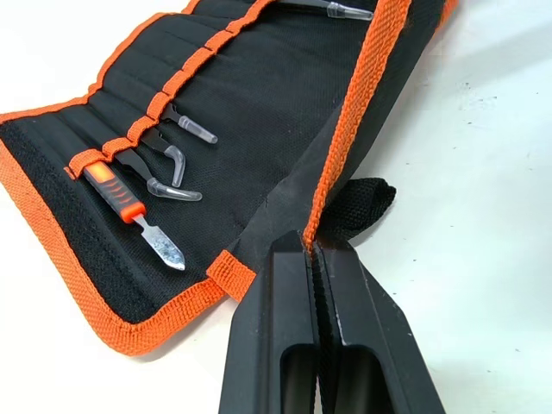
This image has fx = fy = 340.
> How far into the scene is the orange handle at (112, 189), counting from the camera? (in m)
Approximately 0.148 m
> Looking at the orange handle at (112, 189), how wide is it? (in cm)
Approximately 1.1 cm
